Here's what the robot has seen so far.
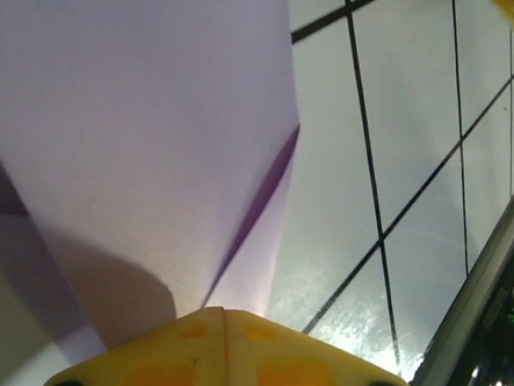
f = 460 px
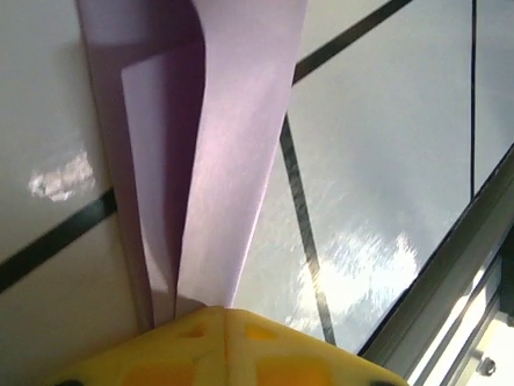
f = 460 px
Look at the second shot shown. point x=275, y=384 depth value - 0.075 m
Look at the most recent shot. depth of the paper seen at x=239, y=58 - 0.081 m
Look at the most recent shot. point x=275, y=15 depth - 0.085 m
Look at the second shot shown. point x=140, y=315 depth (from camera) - 0.082 m
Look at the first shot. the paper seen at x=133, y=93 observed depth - 0.100 m
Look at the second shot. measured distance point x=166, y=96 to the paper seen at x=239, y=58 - 0.017 m
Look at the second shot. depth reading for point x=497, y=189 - 0.237 m
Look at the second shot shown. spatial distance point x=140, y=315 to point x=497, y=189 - 0.209 m
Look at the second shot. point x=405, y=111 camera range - 0.138 m
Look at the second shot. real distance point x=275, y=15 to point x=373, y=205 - 0.070 m
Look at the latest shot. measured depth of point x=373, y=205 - 0.137 m
